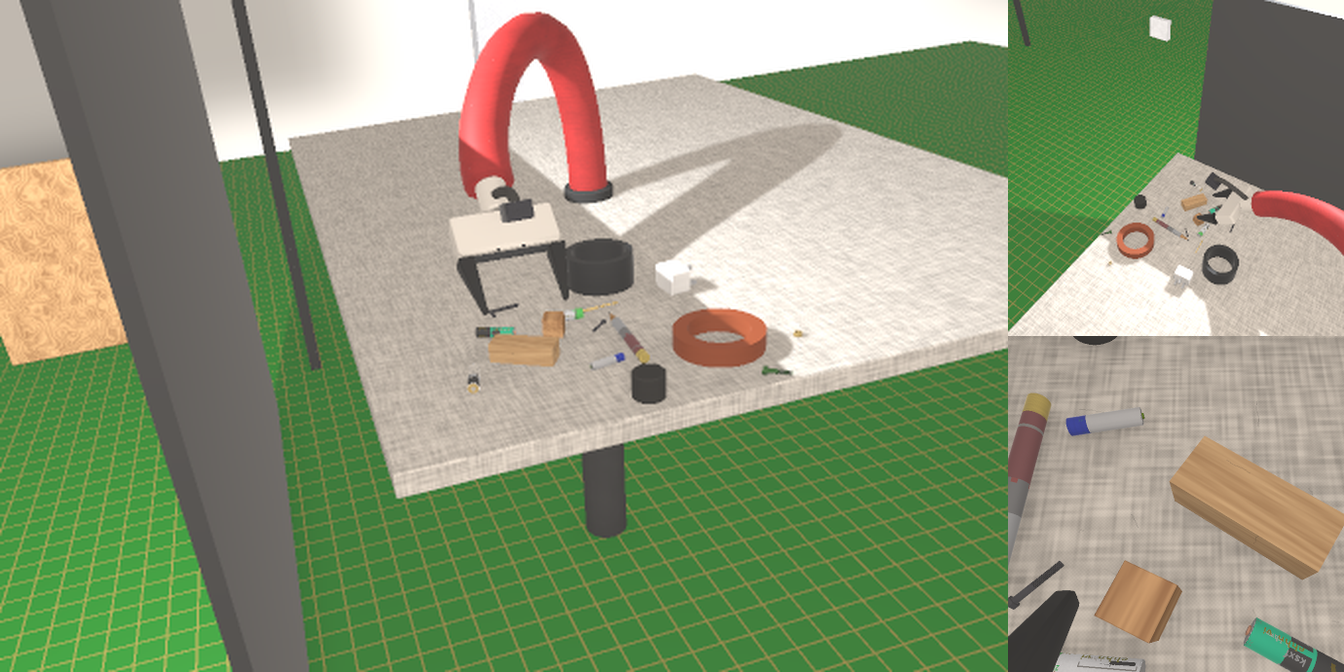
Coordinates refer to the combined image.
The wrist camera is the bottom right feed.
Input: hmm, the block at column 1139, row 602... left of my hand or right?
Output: left
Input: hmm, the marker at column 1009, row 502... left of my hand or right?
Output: left
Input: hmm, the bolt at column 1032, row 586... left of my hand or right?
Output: left
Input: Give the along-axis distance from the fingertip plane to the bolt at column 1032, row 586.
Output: approx. 31 mm
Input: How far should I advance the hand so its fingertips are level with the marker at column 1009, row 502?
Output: approx. 60 mm
